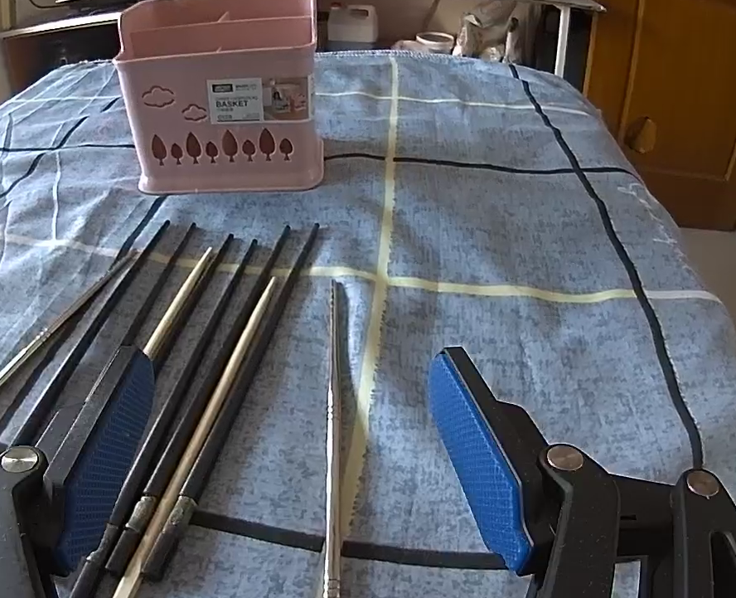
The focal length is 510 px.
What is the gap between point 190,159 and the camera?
0.360m

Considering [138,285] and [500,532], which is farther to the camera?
[138,285]

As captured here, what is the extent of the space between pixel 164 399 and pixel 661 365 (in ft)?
0.847

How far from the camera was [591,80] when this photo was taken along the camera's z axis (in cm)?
133.5

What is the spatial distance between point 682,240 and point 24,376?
0.442 m

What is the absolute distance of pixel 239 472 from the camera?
202mm

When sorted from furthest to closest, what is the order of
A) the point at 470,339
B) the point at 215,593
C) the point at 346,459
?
the point at 470,339
the point at 346,459
the point at 215,593

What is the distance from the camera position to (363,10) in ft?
4.754

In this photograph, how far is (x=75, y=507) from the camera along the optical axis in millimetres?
66

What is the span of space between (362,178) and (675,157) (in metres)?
1.557

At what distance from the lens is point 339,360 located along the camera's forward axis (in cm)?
25.0

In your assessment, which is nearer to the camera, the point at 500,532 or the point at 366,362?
the point at 500,532

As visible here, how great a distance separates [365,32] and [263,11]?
4.218 feet

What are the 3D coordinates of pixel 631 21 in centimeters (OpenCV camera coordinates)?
(81.4, -75.9, 119.1)

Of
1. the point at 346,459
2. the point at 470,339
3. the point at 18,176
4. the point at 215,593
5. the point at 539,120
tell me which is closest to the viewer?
the point at 215,593

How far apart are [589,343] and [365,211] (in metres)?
0.173

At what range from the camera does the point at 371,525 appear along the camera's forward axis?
0.188 m

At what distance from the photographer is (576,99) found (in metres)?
0.553

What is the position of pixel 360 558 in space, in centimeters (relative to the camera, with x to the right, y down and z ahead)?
(0.1, 9.9, 17.7)

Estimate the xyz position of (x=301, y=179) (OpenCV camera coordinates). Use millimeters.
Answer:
(-50, -90, 377)

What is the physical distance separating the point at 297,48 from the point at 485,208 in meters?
0.171

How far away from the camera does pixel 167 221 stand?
1.103 ft
